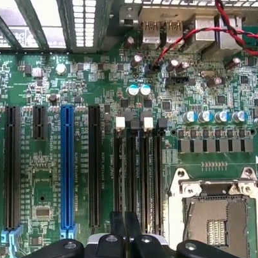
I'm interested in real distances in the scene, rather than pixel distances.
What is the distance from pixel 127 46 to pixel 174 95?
0.054 metres

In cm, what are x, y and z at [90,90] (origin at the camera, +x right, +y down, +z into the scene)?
(-3.1, -3.0, 19.5)

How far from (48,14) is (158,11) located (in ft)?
0.258

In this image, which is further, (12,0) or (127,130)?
(127,130)

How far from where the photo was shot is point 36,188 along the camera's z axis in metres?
0.185

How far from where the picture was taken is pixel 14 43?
0.172 m

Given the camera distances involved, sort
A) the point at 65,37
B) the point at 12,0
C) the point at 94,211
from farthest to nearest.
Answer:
the point at 94,211, the point at 65,37, the point at 12,0

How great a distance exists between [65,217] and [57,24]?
13.2 cm

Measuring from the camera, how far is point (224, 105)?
213 mm

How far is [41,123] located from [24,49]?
0.059 meters

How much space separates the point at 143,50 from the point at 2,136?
0.128 metres

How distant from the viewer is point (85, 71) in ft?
0.639

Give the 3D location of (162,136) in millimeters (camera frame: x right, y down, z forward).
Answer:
(24, 5, 190)

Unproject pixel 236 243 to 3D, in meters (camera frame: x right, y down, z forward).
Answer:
(0.084, 0.091, 0.207)

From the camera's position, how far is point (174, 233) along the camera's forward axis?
0.654 ft

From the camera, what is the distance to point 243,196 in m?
0.209

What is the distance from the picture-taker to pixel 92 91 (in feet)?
0.640

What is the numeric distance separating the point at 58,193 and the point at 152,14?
0.148 meters

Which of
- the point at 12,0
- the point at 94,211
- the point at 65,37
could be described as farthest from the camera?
the point at 94,211

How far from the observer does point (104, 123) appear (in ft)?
0.641

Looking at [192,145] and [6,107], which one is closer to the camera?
[6,107]

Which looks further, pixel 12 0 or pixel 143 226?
pixel 143 226

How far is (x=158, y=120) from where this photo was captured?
18.4 centimetres
